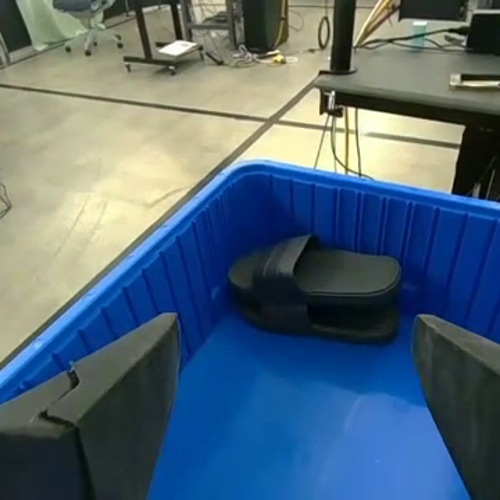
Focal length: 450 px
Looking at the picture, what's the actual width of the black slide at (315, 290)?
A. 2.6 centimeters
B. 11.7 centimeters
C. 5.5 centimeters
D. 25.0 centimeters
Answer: B. 11.7 centimeters
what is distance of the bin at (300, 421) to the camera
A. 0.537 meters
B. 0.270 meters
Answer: A. 0.537 meters
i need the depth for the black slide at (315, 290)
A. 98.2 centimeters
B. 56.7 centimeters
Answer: B. 56.7 centimeters
